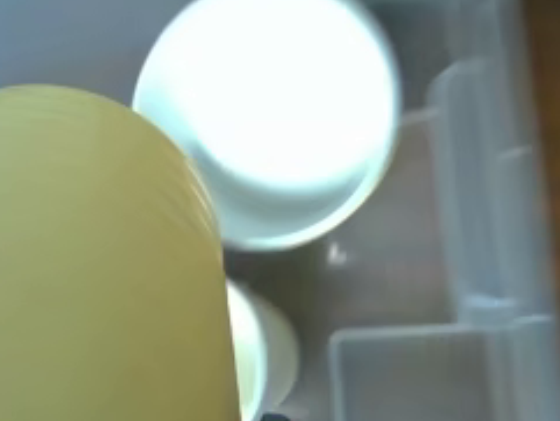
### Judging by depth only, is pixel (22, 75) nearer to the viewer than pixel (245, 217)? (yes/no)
no

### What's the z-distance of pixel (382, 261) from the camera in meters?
0.377 m or so.

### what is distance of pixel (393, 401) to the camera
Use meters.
0.366 m.

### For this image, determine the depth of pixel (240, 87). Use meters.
0.337 m, roughly.

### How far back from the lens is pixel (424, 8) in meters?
0.386 m or so.

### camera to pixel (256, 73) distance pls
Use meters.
Maybe 0.335 m.

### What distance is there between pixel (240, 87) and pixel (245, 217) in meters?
It's about 0.058 m.

